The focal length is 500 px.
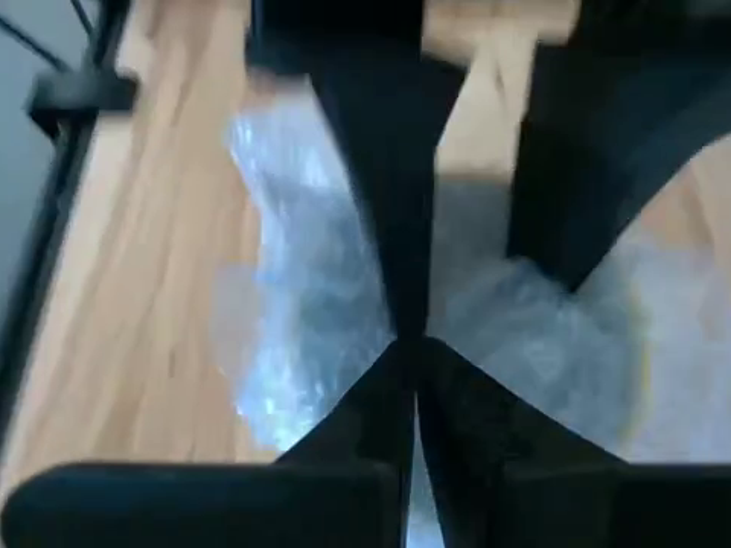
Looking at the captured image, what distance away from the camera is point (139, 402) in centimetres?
20.4

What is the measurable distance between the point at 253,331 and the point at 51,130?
167 mm

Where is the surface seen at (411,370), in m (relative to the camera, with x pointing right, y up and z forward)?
(0.008, -0.017, 0.086)

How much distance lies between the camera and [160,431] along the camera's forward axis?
0.199m

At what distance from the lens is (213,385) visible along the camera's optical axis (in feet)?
0.673

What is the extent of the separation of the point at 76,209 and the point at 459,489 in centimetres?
23.5

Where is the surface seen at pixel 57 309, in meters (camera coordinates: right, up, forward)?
(-0.137, -0.016, 0.220)

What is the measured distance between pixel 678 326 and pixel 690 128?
132 millimetres

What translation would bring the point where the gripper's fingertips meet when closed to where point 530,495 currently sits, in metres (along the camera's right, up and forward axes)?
(0.004, -0.004, -0.059)

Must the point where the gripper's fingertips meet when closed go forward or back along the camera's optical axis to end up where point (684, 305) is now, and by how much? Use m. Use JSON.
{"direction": "forward", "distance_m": 0.098}

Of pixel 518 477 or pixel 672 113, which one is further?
pixel 672 113

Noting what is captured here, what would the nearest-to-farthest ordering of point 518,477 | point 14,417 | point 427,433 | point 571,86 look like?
point 518,477
point 427,433
point 571,86
point 14,417

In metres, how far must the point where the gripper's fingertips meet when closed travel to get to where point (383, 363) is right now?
0.025

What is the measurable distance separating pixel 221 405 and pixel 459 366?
14.4 cm

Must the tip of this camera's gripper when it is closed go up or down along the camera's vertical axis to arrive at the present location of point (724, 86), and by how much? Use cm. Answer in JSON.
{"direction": "up", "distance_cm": 5.5}

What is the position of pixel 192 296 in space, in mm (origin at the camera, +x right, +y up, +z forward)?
(-76, -10, 219)

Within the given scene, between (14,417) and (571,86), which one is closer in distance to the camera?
(571,86)

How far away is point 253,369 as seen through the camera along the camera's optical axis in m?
0.205

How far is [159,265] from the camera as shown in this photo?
8.88 inches

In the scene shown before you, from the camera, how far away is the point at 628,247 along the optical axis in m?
0.220

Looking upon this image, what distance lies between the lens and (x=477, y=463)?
2.56 inches

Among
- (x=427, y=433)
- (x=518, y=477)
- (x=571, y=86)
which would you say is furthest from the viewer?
(x=571, y=86)

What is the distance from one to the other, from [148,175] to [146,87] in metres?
0.056

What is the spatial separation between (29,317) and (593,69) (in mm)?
241

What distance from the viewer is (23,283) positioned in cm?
22.6

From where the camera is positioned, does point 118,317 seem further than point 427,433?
Yes

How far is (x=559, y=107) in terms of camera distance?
12.8 cm
